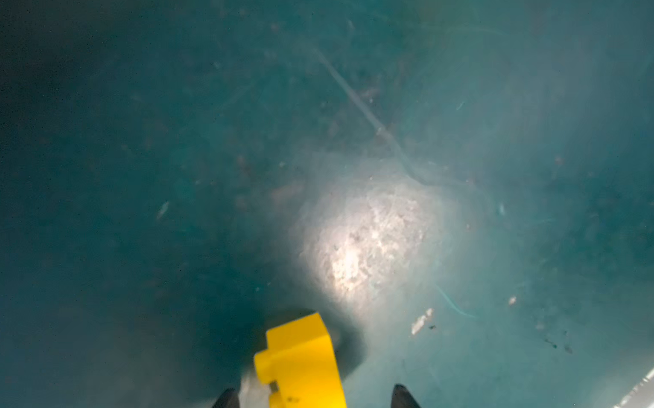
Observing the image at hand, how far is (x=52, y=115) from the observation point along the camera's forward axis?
2.85 inches

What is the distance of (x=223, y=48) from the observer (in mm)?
80

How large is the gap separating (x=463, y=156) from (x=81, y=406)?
0.492ft

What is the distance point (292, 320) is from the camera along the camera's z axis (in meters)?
0.099

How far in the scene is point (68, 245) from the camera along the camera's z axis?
0.078m

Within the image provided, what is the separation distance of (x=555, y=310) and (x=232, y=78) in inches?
6.26

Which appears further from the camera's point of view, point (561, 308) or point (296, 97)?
point (561, 308)

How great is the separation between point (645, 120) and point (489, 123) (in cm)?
7.3

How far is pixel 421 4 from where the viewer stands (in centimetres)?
9.3

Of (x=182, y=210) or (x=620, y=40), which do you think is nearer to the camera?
(x=182, y=210)

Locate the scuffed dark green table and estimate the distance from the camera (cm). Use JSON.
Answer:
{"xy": [86, 175], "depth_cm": 7.6}

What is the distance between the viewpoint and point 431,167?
0.103m

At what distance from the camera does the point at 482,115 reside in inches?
4.13

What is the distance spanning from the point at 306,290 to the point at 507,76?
98 mm

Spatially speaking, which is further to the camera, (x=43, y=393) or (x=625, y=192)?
(x=625, y=192)

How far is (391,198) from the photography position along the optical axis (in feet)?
0.332

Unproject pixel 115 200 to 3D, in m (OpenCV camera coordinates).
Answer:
(-0.061, -0.001, 0.079)

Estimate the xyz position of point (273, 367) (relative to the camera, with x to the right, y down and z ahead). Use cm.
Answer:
(-1.6, 4.6, 8.3)

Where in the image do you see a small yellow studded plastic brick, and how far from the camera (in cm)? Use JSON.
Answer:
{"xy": [304, 378], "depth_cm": 8.5}
